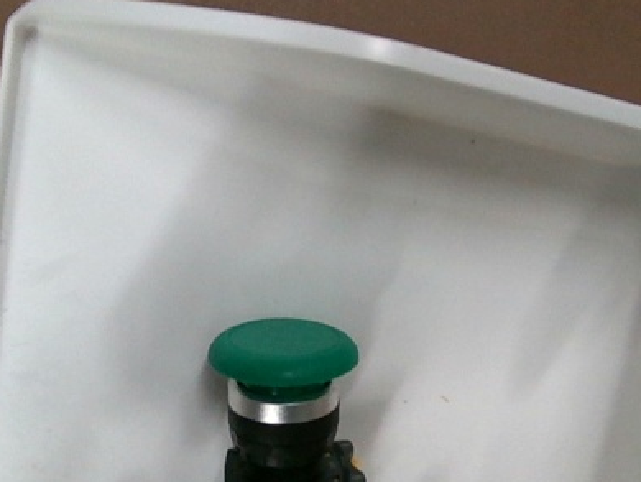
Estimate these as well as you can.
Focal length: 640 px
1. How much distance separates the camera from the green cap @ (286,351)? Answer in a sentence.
The image puts the green cap @ (286,351) at a depth of 16.2cm.
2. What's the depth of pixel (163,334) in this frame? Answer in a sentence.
The distance between the lens and pixel (163,334) is 17.3cm.
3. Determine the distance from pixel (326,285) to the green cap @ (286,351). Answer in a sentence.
The green cap @ (286,351) lies at a distance from pixel (326,285) of about 2.7cm.
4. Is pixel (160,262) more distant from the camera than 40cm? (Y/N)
N
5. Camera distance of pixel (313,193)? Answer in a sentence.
Along the camera's viewing axis, pixel (313,193) is 17.8cm out.
